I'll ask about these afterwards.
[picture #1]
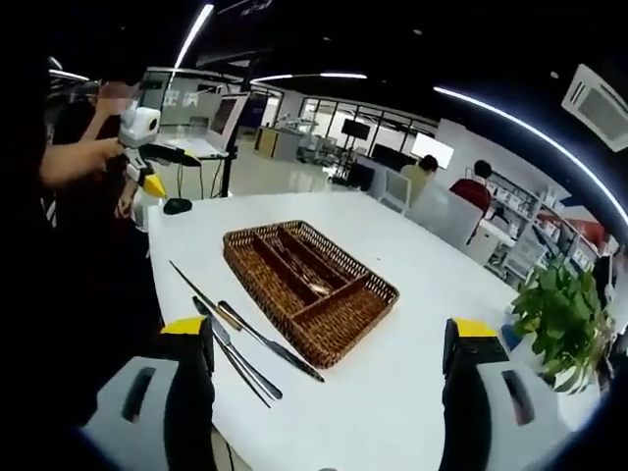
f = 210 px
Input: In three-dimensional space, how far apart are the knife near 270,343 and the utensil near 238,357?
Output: ~60 mm
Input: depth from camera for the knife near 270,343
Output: It's roughly 298 mm from the lens.
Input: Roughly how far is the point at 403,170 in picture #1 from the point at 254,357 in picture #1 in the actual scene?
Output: ~2348 mm
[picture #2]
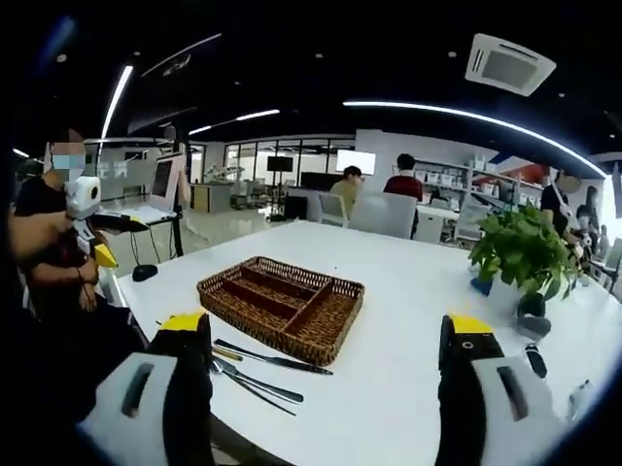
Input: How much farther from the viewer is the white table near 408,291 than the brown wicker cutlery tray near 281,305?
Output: That's about 158 mm.
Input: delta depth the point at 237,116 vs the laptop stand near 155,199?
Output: That's about 3515 mm.
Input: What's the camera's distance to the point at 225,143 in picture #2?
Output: Close to 5199 mm.
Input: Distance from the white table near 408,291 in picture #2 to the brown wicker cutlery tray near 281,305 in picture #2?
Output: 388 mm or so.
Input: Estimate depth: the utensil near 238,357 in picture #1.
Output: Roughly 256 mm from the viewpoint.
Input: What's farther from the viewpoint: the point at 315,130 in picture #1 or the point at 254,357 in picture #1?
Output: The point at 315,130 in picture #1, it's more distant.
